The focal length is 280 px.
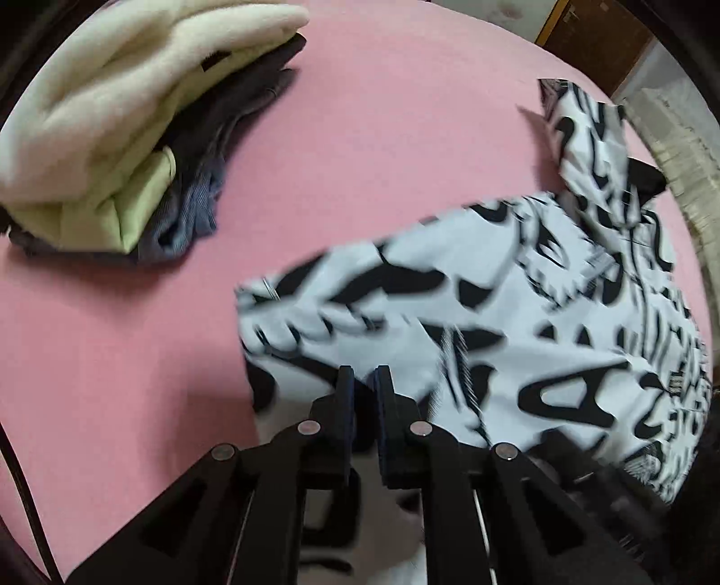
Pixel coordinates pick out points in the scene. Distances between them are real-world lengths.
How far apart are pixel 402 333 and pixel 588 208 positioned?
177 millimetres

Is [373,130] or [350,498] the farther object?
[373,130]

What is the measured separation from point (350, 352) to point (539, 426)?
111 mm

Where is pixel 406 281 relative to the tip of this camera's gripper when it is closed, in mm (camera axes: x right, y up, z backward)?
(23, 47, -2)

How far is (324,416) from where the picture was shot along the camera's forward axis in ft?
0.277

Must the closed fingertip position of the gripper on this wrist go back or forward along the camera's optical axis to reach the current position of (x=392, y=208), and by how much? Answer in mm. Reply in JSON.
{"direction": "forward", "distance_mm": 31}

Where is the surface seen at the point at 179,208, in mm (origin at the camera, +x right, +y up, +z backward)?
(-109, 60, -138)

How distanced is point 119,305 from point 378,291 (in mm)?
180

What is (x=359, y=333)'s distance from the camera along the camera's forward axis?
124 mm

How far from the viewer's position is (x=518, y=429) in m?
0.117

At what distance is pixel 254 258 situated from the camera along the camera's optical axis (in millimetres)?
150

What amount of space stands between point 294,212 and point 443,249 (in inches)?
3.53

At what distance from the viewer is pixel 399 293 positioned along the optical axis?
0.131 m

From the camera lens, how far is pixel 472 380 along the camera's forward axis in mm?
122

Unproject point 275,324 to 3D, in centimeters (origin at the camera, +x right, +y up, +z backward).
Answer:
(-3.8, -0.8, -12.3)

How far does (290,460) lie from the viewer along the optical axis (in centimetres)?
6.4

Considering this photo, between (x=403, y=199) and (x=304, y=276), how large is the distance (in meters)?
0.082

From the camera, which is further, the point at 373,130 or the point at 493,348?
the point at 373,130

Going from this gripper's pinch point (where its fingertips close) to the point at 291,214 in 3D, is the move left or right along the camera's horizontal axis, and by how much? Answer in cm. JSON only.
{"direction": "left", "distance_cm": 4.0}

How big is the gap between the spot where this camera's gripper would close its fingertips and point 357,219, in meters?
0.089

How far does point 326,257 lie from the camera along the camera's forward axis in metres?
0.136

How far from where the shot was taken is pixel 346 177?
16.9 cm

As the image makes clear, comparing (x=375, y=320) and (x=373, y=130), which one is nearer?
(x=375, y=320)

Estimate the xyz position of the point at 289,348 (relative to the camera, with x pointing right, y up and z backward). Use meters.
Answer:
(-0.031, -0.019, -0.120)

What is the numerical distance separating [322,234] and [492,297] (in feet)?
0.325
